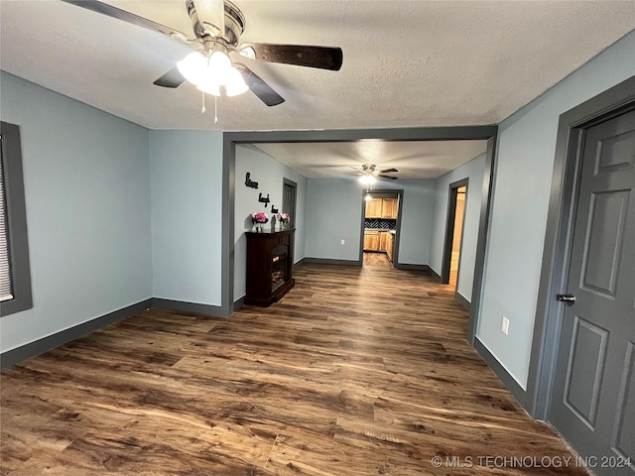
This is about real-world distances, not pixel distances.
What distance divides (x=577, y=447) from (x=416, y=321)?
179 cm

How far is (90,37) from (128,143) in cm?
168

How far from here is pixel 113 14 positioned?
3.09 feet

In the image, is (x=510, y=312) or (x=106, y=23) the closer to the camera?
(x=106, y=23)

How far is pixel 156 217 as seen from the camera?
10.5 ft

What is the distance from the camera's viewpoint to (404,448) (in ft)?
4.70

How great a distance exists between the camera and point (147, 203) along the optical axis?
3121 millimetres

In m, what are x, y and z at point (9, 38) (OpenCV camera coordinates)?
(-1.80, -1.17, 1.44)

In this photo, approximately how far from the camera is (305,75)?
1.72m

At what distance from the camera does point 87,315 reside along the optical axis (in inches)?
100

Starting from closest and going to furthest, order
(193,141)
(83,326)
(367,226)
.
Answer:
(83,326) < (193,141) < (367,226)

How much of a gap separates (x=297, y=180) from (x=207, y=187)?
2857 mm

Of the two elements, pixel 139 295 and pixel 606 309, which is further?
pixel 139 295

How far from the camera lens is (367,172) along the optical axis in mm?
4691

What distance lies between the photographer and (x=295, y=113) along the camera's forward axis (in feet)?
7.80

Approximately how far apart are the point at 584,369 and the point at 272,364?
2.13 m

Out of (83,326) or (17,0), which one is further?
(83,326)

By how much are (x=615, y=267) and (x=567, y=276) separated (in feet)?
0.99

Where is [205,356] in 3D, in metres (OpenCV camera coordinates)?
(-1.03, 1.09, 2.28)

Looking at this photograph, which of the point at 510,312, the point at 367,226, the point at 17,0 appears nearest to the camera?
the point at 17,0

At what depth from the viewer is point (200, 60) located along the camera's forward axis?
117 centimetres

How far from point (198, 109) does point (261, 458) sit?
2.77m

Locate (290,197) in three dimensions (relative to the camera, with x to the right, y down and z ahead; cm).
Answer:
(-61, -90, 553)
